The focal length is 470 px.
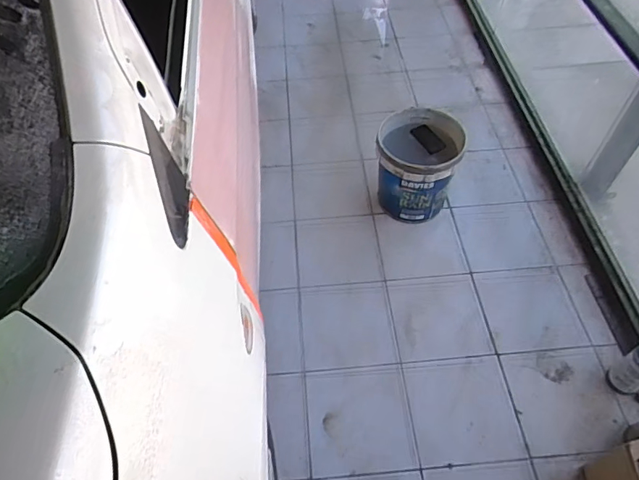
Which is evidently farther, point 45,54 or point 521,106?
point 521,106

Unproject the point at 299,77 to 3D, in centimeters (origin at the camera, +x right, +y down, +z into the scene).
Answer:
(-10.7, -87.2, 249.5)

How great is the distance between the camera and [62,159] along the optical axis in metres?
0.519

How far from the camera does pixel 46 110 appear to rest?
525mm

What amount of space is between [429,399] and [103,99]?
1.227m

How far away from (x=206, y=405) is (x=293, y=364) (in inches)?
35.66

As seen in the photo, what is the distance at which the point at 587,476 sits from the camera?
1.190 m

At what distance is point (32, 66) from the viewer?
526 millimetres

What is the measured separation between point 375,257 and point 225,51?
0.904 meters

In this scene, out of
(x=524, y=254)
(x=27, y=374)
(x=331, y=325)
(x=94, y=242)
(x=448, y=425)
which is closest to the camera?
(x=27, y=374)

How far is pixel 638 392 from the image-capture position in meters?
1.341

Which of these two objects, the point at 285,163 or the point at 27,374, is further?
the point at 285,163

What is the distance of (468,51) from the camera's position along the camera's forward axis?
102.48 inches

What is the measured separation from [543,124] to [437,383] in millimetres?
1412

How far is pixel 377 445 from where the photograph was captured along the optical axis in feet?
4.430

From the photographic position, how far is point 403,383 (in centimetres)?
143.4

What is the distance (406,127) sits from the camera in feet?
5.745

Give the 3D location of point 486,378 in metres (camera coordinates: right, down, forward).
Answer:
(0.515, 0.428, 1.435)

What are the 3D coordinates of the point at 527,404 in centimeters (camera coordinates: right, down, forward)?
(61.6, 48.9, 138.0)

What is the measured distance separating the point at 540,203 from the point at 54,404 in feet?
6.132

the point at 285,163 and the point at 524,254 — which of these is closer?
the point at 524,254

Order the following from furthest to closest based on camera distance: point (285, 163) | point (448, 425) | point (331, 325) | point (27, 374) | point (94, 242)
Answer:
point (285, 163) > point (331, 325) > point (448, 425) > point (94, 242) > point (27, 374)

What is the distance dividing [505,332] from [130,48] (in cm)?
136.5
